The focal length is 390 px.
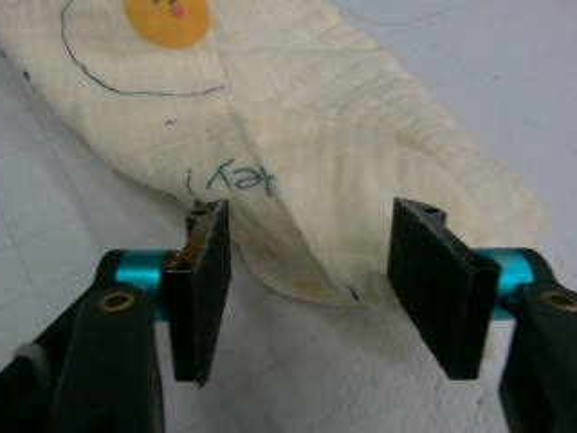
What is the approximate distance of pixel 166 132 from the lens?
5.18 inches

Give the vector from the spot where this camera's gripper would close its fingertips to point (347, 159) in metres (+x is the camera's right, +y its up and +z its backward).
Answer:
(0.016, 0.026, -0.023)

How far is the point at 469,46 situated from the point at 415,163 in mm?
131

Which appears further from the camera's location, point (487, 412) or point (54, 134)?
point (54, 134)

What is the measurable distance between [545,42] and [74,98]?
267 millimetres

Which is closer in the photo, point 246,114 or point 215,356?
point 215,356

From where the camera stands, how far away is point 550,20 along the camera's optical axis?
0.864ft

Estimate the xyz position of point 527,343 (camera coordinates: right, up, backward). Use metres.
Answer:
(0.039, -0.021, -0.065)

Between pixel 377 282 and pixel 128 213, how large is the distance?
8.7cm

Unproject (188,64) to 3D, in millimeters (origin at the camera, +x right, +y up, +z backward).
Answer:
(-42, 64, -162)

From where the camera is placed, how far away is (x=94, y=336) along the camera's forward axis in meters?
0.057

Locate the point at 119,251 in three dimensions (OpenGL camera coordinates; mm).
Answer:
(-36, -7, -81)

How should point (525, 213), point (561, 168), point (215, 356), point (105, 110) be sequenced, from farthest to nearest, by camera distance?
1. point (561, 168)
2. point (525, 213)
3. point (105, 110)
4. point (215, 356)

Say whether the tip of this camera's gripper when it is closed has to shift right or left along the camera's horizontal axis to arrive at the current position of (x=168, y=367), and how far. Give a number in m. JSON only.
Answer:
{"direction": "left", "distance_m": 0.035}

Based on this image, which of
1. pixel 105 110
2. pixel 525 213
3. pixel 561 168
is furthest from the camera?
pixel 561 168

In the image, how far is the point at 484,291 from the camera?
7.0 centimetres

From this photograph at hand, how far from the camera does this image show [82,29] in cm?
16.1

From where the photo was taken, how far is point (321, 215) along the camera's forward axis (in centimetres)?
11.9

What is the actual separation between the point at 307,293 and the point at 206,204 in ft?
0.137

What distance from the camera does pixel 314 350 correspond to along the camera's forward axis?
0.121 m

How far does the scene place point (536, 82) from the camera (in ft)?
0.726

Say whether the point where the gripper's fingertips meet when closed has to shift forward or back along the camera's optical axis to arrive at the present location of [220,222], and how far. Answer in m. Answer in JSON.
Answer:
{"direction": "back", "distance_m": 0.018}

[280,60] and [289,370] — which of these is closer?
[289,370]

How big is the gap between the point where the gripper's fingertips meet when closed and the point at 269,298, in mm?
26

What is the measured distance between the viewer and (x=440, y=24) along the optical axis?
240mm

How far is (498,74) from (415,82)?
57mm

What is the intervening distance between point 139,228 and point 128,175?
0.063 feet
